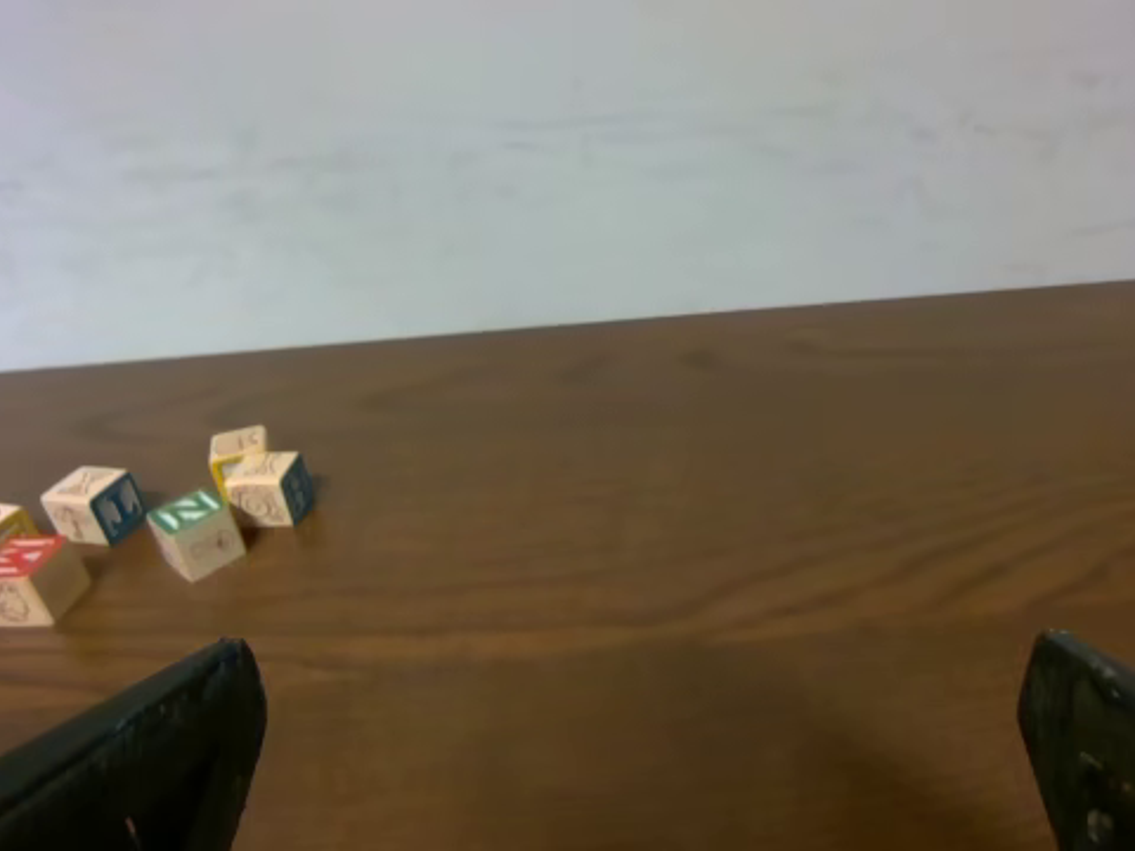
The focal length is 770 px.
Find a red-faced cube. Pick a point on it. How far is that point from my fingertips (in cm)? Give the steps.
Where the fingertips would meet: at (625, 704), depth ~ 9.5 cm
Red-faced cube: at (27, 575), depth ~ 33.8 cm
Ahead = object depth - fingertip depth = 33.8 - 9.5 = 24.3 cm
Right of the fingertips ~ -26.7 cm
Down from the fingertips ~ 3.3 cm
Total distance = sqrt(ahead**2 + right**2 + down**2) = sqrt(24.3**2 + (-26.7)**2 + 3.3**2) = 36.3 cm
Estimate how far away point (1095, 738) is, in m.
0.081
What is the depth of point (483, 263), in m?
0.588
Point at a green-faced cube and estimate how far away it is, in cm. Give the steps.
Pixel: (192, 533)
Edge pixels: (178, 496), (215, 570)
Apparent span = sqrt((215 - 178)**2 + (570 - 496)**2) = 83 px
Actual span ~ 4.1 cm
Depth = focal length * actual span / apparent span = 770 * 4.1 / 83 = 38.0 cm
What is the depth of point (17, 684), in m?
0.323
